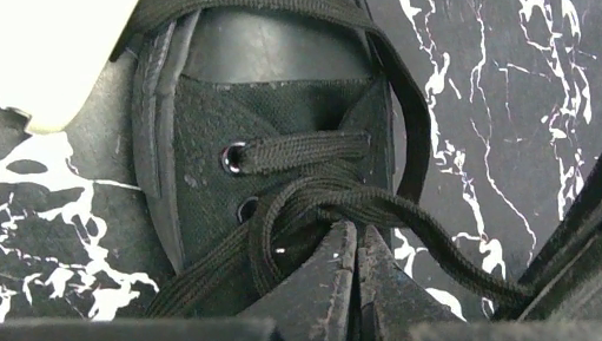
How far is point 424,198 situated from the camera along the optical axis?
234 millimetres

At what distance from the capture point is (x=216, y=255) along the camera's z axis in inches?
5.76

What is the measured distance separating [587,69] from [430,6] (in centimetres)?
13.4

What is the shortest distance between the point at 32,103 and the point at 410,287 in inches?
4.02

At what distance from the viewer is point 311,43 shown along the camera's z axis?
14.6 centimetres

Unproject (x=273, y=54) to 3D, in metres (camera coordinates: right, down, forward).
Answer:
(-0.007, -0.032, 0.141)

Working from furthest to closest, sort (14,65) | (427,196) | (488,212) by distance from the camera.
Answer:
(488,212)
(427,196)
(14,65)

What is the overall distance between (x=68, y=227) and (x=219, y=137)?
0.06 meters

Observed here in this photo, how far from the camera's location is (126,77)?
169 mm

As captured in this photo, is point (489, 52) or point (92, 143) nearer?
point (92, 143)

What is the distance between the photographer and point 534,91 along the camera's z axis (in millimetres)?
270

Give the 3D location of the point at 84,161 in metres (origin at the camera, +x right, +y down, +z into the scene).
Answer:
(-0.066, -0.003, 0.165)

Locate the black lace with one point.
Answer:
(344,197)

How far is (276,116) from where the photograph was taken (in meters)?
0.14

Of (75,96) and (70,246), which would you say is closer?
(75,96)

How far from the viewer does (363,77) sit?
15.9 centimetres

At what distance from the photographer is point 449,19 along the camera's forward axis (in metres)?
0.23
